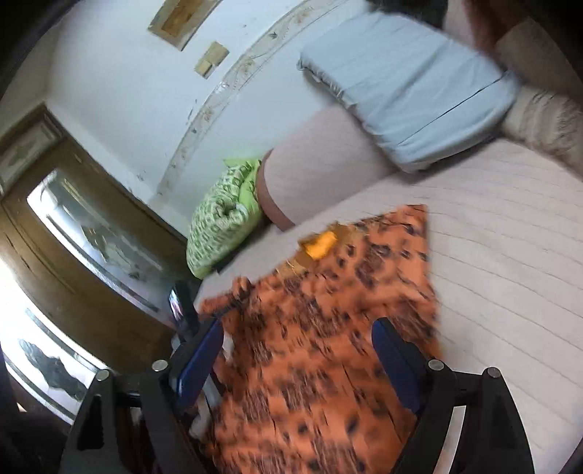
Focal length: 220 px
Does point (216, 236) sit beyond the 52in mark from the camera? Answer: no
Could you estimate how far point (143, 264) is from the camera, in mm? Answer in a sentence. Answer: Looking through the camera, point (143, 264) is about 1159mm away.
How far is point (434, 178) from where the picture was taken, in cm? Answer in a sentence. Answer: The range from the camera to point (434, 178) is 37.3cm.
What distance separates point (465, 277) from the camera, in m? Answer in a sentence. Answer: The estimated depth of point (465, 277) from the camera is 0.223m.
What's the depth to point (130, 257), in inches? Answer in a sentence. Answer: The z-distance from the camera to point (130, 257) is 43.6in.
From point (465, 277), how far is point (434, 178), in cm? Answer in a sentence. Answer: The Euclidean distance from point (465, 277) to point (434, 178) measures 24.4cm.
